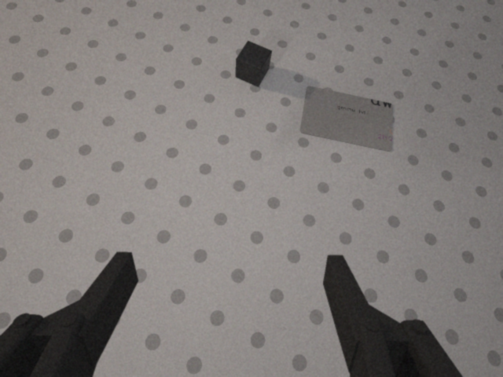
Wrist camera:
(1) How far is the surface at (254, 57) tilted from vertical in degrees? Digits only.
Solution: 90
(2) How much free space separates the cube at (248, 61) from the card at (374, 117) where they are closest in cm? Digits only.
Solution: 4.1
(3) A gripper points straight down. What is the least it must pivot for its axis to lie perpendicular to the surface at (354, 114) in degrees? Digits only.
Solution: 0
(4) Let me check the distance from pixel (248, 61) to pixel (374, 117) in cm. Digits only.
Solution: 12.9
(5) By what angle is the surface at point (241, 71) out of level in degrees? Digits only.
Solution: 90
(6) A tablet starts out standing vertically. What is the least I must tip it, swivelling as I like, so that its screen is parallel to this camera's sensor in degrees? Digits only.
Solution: 70
